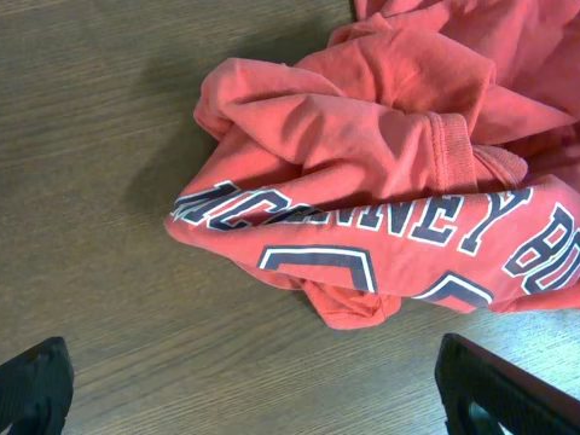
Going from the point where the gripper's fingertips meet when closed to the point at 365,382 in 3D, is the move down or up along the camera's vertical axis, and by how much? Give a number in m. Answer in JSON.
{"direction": "down", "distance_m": 0.078}

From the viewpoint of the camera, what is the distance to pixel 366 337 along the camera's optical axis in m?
0.274

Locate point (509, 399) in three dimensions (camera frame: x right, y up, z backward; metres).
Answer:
(0.039, -0.032, -0.072)

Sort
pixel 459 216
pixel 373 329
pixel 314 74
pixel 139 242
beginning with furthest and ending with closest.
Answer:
pixel 373 329
pixel 139 242
pixel 314 74
pixel 459 216

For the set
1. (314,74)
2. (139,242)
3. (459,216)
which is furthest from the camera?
(139,242)

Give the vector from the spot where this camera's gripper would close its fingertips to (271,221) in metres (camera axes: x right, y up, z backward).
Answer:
(-0.002, 0.032, -0.121)

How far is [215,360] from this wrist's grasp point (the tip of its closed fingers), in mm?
175

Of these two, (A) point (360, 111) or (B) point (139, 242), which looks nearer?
(A) point (360, 111)

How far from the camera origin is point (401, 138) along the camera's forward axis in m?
0.214

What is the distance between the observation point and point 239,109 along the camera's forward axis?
21.5 cm

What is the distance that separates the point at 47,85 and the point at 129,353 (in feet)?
0.617

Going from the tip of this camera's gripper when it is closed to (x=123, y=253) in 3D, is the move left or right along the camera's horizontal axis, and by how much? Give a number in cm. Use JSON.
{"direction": "left", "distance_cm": 10.1}

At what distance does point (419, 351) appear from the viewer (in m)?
0.280

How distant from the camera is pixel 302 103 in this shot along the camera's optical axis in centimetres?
21.7

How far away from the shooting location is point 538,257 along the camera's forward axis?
0.221m

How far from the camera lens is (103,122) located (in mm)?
256

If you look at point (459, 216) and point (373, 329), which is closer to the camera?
point (459, 216)

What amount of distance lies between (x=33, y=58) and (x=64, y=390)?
0.829ft

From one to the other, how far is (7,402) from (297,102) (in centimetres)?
18.7

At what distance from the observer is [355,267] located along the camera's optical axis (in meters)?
0.211

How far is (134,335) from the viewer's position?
0.247 m

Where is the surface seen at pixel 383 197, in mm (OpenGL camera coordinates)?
(49, 11, -213)

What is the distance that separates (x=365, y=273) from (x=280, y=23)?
192mm

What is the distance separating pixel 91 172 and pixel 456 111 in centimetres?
23.3

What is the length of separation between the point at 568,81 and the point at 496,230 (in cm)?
17.6

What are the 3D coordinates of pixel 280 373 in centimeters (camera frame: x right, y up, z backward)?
(-0.6, -10.4, -26.1)

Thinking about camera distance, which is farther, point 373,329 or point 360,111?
point 373,329
